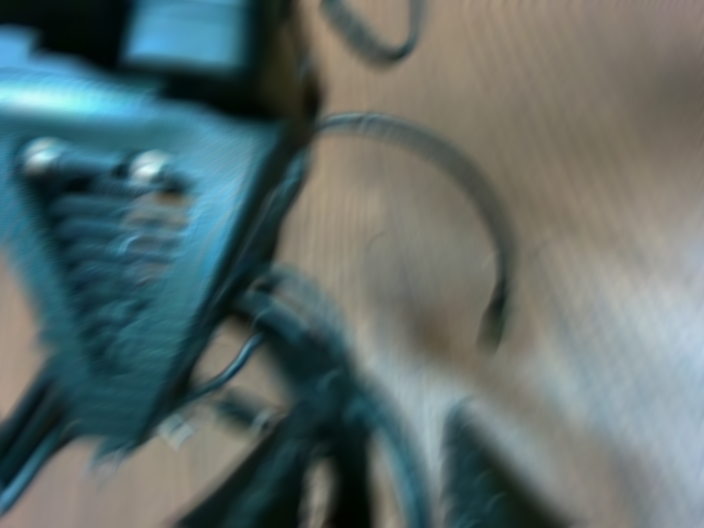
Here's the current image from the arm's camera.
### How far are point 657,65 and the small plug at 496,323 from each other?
205 mm.

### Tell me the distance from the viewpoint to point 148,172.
95 mm.

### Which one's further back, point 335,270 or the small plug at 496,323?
Point 335,270.

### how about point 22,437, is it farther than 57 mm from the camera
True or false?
True.

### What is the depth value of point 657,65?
303 mm.

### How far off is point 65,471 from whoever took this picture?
418 mm.

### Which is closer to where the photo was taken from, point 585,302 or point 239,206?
Point 239,206.

